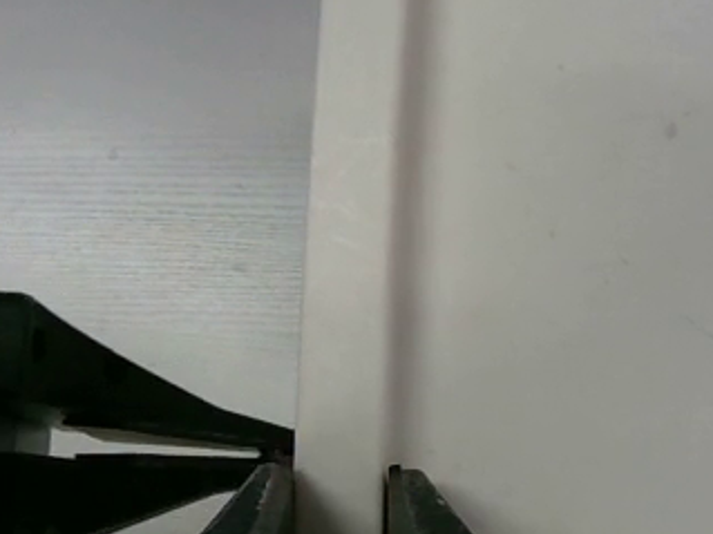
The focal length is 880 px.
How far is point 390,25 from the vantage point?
0.156 metres

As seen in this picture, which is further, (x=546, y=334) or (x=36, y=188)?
(x=36, y=188)

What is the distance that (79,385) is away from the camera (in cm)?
20.5

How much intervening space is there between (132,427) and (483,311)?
115 millimetres

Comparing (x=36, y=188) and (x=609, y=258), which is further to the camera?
(x=36, y=188)

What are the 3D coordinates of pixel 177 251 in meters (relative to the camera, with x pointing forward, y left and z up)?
(0.414, 0.084, 0.007)

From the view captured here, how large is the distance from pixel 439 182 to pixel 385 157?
0.45 inches

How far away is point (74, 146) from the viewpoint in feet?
1.417

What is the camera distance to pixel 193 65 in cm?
43.1

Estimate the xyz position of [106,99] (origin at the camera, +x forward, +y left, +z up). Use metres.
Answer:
(0.434, 0.121, 0.080)

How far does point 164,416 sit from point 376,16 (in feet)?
0.412

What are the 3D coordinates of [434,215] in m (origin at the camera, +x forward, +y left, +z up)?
(0.156, -0.014, 0.009)

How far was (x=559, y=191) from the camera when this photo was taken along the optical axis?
0.509 feet

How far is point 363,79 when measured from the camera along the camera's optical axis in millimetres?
155

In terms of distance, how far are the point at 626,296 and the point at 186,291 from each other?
0.945 feet

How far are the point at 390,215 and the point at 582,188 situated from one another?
0.034 meters

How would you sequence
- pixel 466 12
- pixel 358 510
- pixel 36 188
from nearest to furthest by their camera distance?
pixel 358 510 < pixel 466 12 < pixel 36 188

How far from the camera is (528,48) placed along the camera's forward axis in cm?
16.0

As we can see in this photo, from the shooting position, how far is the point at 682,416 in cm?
14.6

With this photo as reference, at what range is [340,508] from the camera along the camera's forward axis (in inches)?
5.56

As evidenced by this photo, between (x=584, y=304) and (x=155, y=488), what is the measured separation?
0.131m

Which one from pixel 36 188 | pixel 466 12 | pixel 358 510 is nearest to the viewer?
pixel 358 510
